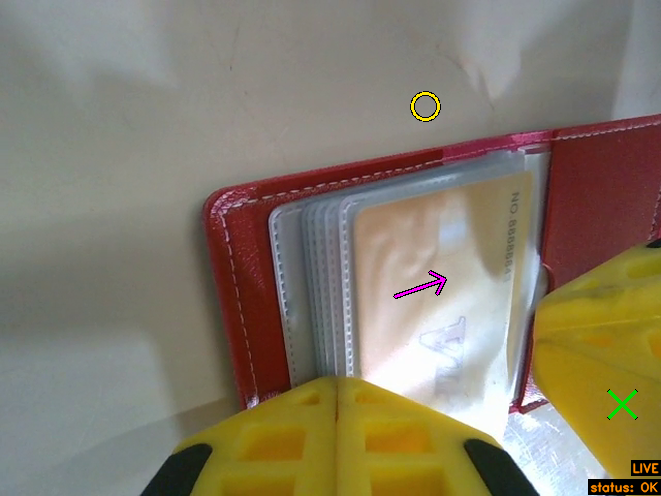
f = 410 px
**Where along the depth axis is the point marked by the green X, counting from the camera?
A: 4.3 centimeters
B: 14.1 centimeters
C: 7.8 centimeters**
C

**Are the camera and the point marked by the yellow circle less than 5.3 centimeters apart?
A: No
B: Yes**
A

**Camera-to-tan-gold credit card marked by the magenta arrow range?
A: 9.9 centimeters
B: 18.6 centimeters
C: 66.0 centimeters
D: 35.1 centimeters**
A

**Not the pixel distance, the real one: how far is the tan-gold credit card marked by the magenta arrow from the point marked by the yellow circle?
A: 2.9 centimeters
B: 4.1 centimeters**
B

